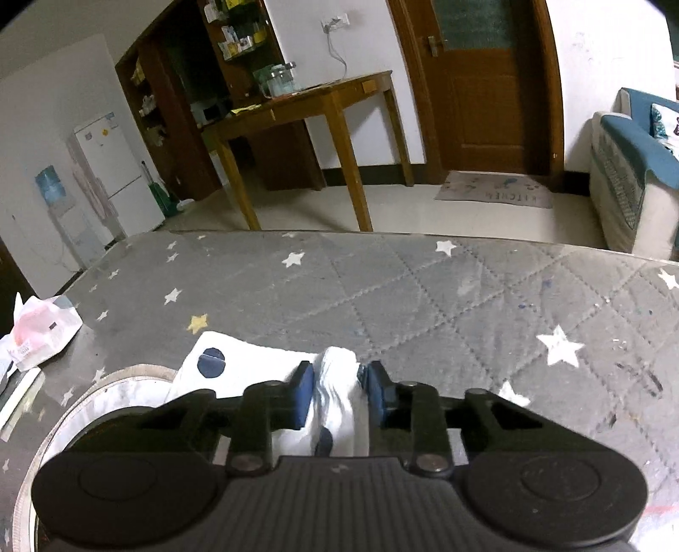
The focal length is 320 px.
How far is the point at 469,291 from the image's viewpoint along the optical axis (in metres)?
0.195

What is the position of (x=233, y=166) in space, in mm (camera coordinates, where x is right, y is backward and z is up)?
(-572, -1534, 692)

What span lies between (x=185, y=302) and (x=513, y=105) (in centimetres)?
199.9

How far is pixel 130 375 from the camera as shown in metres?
0.225

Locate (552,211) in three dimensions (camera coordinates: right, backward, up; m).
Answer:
(1.104, -1.327, 0.436)

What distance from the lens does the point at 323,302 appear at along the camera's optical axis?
0.749 ft

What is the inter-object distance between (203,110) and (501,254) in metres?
3.607

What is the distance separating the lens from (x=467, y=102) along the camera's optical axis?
1.559 meters

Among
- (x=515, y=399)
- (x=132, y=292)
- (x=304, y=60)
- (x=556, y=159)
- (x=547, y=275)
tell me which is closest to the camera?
(x=515, y=399)

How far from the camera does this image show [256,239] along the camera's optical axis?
0.342 meters

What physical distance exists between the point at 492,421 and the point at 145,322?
1.047ft

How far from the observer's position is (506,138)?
1.586m

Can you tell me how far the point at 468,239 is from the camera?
0.778 ft

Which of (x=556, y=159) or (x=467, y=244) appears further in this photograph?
(x=556, y=159)

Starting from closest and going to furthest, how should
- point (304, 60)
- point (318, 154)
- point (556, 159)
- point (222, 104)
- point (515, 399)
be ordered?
point (515, 399), point (556, 159), point (304, 60), point (318, 154), point (222, 104)

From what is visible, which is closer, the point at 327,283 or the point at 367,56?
the point at 327,283

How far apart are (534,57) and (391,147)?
1117mm

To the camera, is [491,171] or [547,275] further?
[491,171]

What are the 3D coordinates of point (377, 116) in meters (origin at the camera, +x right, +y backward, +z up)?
(0.233, -1.725, 1.106)

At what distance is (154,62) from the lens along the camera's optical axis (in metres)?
2.142

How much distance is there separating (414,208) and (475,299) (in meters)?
1.618

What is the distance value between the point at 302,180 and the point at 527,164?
1.655 metres

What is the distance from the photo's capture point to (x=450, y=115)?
5.431 feet
